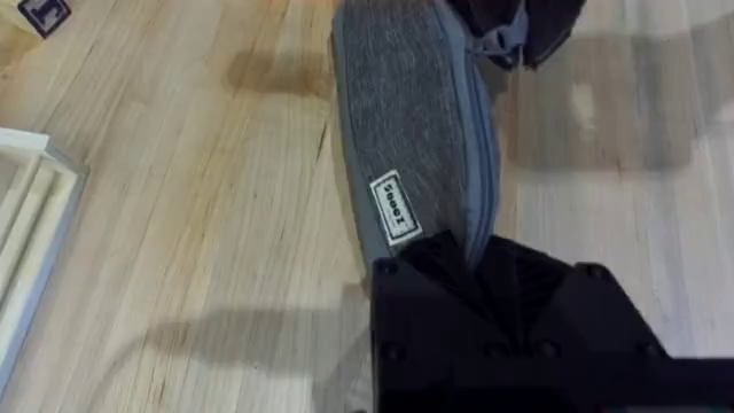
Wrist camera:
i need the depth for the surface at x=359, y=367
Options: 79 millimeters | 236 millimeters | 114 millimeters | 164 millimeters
236 millimeters

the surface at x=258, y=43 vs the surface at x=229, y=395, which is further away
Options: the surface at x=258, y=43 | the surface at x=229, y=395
the surface at x=258, y=43

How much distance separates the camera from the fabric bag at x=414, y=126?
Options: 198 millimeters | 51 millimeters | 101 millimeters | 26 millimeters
198 millimeters

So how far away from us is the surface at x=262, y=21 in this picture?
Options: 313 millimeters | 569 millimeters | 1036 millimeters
313 millimeters

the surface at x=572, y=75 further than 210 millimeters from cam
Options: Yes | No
Yes

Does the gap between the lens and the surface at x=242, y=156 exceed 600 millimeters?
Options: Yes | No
No

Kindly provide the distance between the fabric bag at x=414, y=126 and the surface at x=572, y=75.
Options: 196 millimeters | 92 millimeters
196 millimeters

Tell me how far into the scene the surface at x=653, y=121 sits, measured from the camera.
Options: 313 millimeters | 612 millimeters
313 millimeters

